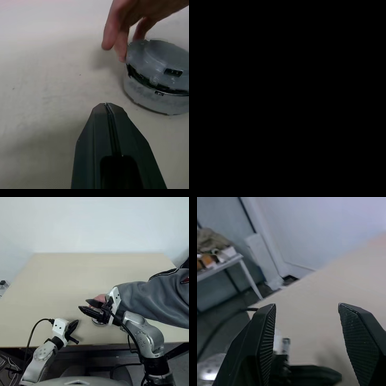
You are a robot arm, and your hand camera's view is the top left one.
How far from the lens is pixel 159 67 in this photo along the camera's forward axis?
0.146m

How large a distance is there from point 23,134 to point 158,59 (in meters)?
0.147

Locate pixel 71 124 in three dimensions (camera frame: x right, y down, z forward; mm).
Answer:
(-23, 29, 152)

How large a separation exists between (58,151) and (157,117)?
0.100 metres

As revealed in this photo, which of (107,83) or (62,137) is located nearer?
(62,137)

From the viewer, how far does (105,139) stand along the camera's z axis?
63 mm

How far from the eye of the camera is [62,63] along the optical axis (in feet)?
0.746

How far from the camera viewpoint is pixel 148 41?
18.2 centimetres

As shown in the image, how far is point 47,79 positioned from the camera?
0.656 ft

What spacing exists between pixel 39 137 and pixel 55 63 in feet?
0.402

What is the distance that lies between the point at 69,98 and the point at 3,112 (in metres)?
0.070

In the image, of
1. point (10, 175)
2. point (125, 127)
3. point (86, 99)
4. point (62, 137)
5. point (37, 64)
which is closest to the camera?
point (125, 127)

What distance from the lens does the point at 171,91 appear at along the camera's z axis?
0.136 metres

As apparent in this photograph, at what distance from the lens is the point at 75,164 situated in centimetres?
6.2

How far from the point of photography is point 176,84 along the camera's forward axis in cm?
13.7

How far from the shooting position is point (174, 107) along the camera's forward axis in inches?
5.82

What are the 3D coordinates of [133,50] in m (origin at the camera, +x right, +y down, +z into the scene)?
(0.042, -0.048, 0.169)

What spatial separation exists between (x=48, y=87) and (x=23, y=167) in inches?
3.78

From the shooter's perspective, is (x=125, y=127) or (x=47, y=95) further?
(x=47, y=95)

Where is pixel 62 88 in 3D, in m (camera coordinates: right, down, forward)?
(-0.039, -0.007, 0.189)

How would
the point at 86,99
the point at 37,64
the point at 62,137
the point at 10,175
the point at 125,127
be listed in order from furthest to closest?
the point at 37,64, the point at 86,99, the point at 62,137, the point at 10,175, the point at 125,127

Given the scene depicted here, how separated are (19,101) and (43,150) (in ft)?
0.230
